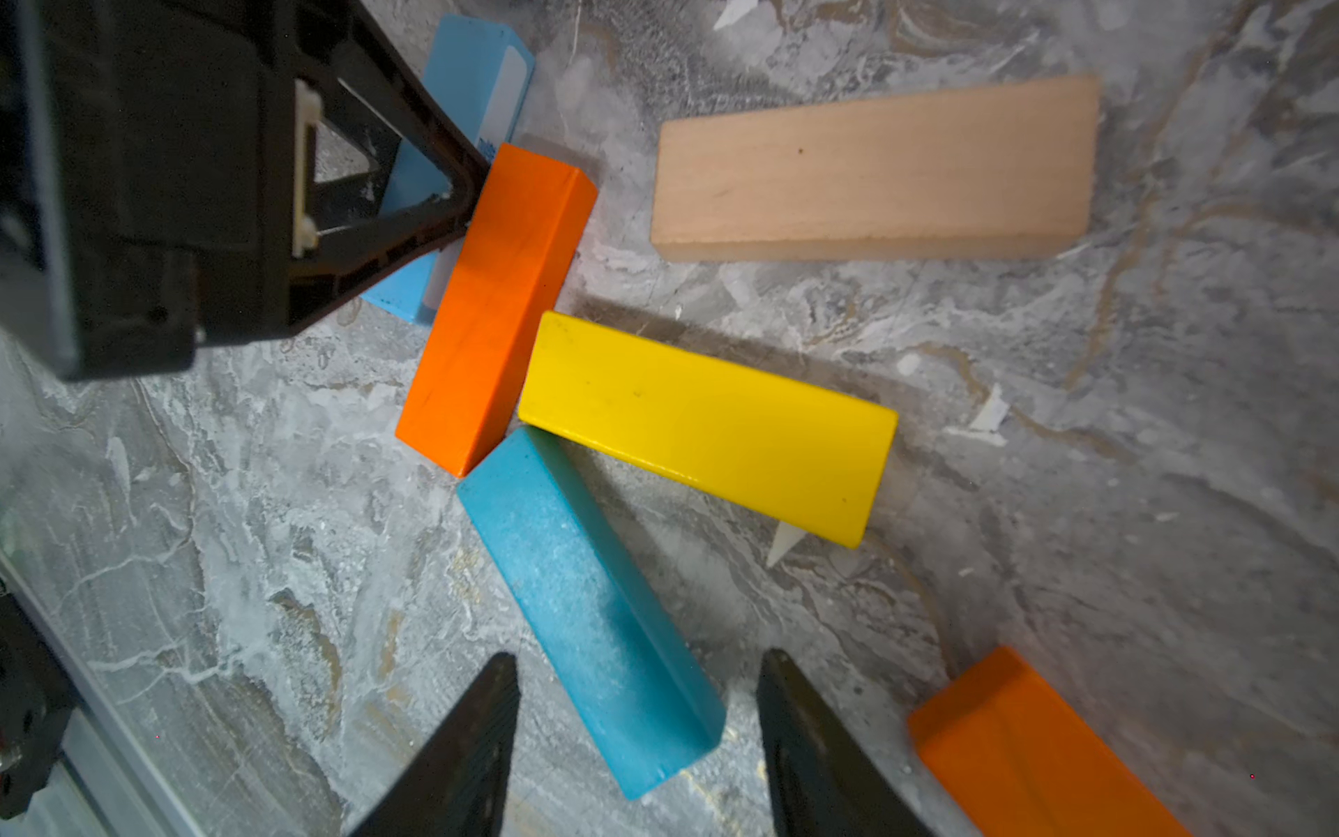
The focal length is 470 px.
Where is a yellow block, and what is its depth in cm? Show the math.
Pixel: (783, 446)
Endpoints: (528, 371), (880, 481)
Span in the image = √((880 - 528)² + (481 - 371)²) = 369 px
Real span ≈ 9.0 cm
Distance = focal length × real span / span in the image = 470 × 9.0 / 369 = 11.5 cm
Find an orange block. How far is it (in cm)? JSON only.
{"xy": [537, 199], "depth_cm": 13.2}
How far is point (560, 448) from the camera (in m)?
0.14
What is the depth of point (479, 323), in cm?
13.6
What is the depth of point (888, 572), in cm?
11.3
